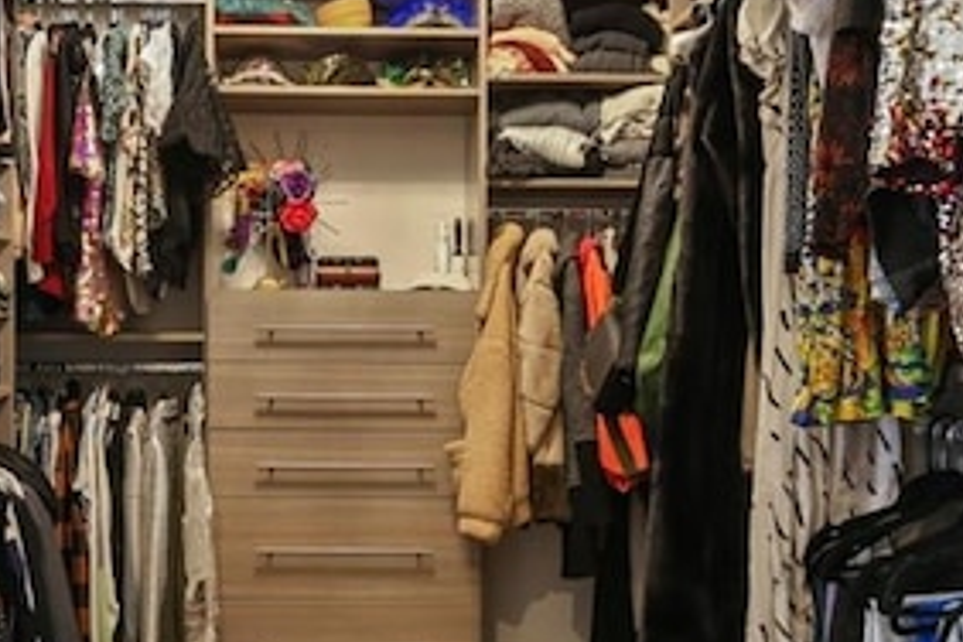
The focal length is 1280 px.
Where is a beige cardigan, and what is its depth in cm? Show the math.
Position in the image: (493, 408)
Edge pixels: (486, 544), (500, 227)
Size in pixels = sqrt((500 - 486)**2 + (544 - 227)**2) = 317 px
Physical size ~ 70.5 cm
Depth = focal length * physical size / size in pixels = 1280 * 70.5 / 317 = 284.7 cm
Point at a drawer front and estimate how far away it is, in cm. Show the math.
Position in the image: (343, 326)
Edge pixels: (213, 322), (472, 326)
Size in pixels = sqrt((472 - 213)**2 + (326 - 322)**2) = 259 px
Physical size ~ 59.5 cm
Depth = focal length * physical size / size in pixels = 1280 * 59.5 / 259 = 294.1 cm
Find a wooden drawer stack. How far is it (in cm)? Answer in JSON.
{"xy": [343, 500], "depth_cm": 293.0}
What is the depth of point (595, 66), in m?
3.03
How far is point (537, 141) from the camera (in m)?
3.00
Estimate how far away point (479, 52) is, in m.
3.01
